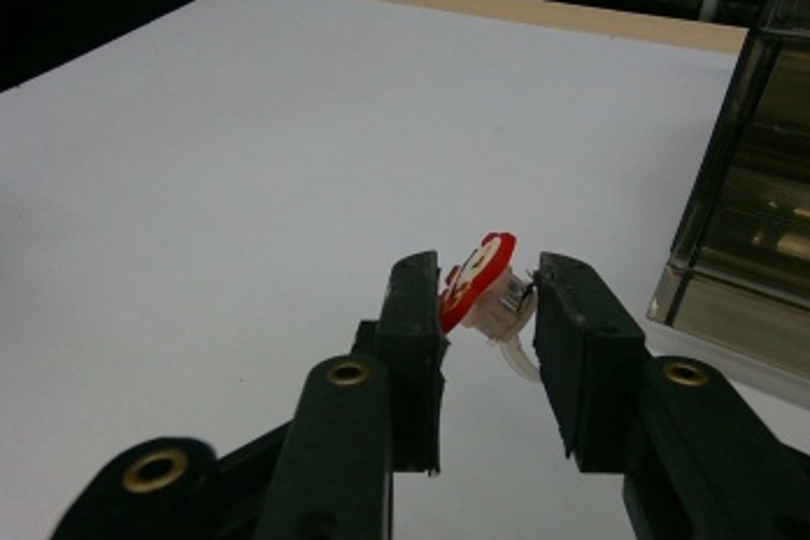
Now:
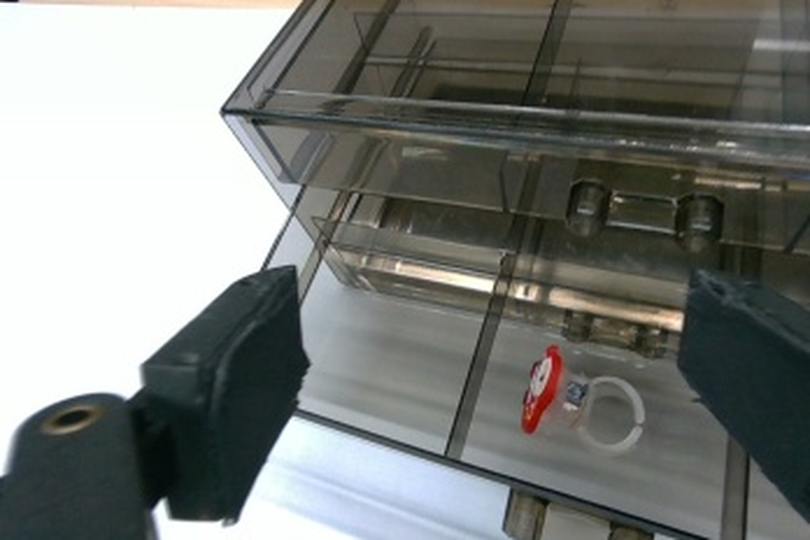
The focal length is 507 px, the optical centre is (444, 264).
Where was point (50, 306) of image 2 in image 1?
[345, 219]
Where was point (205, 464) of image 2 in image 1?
on the gripper
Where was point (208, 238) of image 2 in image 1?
[507, 191]
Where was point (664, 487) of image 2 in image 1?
out of view
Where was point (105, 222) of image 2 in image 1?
[394, 160]
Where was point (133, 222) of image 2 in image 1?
[423, 165]
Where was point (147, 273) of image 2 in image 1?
[446, 209]
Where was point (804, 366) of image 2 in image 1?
on the gripper
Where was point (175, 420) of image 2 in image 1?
on the gripper
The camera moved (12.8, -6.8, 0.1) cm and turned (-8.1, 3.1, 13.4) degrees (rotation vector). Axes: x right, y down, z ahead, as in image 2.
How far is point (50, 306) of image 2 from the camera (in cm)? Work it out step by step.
In image 1: (345, 219)
Lens distortion: small
Corrected for the turn = (345, 219) rotated by (8.1, -3.1, -13.4) degrees = (298, 173)
Shift in x = 298 - 50 = 248 px
Pixels from centre = 298 - 444 = -146 px
Depth = (focal length × move right - pixels from centre × move ahead) / shift = (507 × 12.8 - (-146) × 0.1) / 248 = (6489.6 - (-14.6)) / 248 = 6504.2 / 248 = 26.2 cm
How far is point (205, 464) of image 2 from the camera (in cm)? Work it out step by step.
In image 1: it moves with the camera, so can't triangulate
Estimated depth ≈ 6.2 cm
